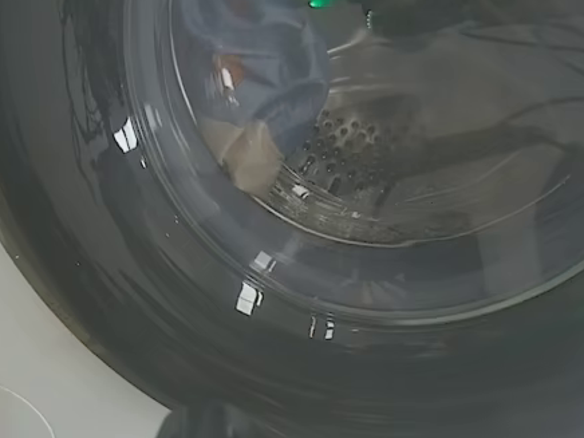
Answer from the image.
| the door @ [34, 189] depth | 33.8 centimetres. |
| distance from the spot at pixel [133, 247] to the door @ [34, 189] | 6.0 centimetres. |
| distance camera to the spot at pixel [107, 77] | 34.0 centimetres. |
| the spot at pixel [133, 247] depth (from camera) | 35.3 centimetres. |
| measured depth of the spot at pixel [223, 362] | 36.8 centimetres. |
